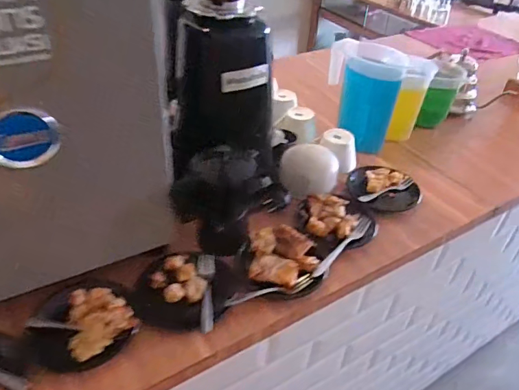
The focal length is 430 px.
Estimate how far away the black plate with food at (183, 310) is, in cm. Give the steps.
Endpoints: (132, 292), (235, 292)
True size ≈ 15.4 cm
Apparent size = 235 - 132 = 103 px
Depth = focal length × true size / apparent size = 430 × 15.4 / 103 = 64.3 cm
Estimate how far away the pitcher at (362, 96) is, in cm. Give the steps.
Endpoints: (368, 41), (368, 153)
True size ≈ 24.7 cm
Apparent size = 153 - 41 = 112 px
Depth = focal length × true size / apparent size = 430 × 24.7 / 112 = 94.8 cm
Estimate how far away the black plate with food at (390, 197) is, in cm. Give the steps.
Endpoints: (347, 176), (417, 204)
True size ≈ 15.0 cm
Apparent size = √((417 - 347)² + (204 - 176)²) = 75 px
Depth = focal length × true size / apparent size = 430 × 15.0 / 75 = 86.0 cm
